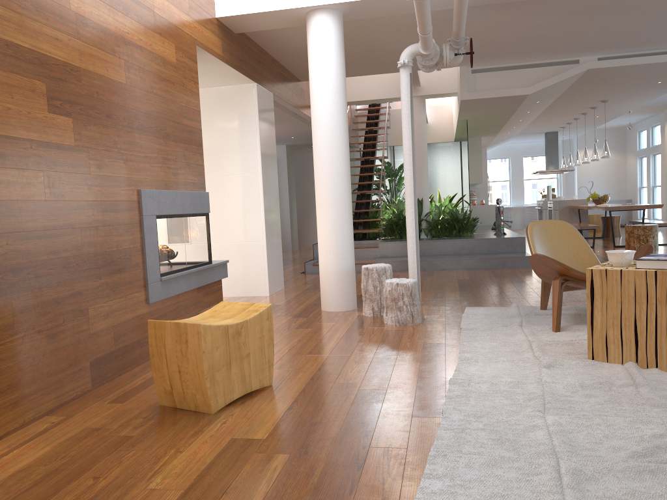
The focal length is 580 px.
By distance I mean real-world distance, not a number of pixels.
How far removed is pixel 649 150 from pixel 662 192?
134cm

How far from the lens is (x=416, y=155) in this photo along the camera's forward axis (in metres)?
9.01

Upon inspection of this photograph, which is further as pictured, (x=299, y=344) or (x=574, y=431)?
(x=299, y=344)

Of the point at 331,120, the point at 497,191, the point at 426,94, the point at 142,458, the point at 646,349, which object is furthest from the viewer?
the point at 497,191

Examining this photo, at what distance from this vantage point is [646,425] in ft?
7.41

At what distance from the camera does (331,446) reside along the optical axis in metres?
2.23

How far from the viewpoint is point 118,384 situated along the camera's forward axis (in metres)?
3.21

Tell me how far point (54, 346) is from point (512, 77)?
6.75 m

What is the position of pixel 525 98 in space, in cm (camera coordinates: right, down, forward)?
(262, -206, 788)

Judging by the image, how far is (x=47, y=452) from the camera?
2.31 meters

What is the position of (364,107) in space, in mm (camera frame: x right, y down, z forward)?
(718, -3304, 13408)

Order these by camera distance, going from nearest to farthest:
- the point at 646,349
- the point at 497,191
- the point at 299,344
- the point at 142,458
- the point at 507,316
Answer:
the point at 142,458
the point at 646,349
the point at 299,344
the point at 507,316
the point at 497,191

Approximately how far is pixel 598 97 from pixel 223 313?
8812 mm

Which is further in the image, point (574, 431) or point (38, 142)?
point (38, 142)

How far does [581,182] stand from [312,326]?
14.0 metres

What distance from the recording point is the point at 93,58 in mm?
3233

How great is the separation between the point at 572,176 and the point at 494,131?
6.43 meters

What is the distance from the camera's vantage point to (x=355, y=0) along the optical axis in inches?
189

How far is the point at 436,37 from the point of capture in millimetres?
6276

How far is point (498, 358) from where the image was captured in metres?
3.31

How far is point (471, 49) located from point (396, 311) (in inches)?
97.7

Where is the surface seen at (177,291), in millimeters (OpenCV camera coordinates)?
(-1106, 298, 4097)

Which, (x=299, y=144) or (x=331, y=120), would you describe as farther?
(x=299, y=144)
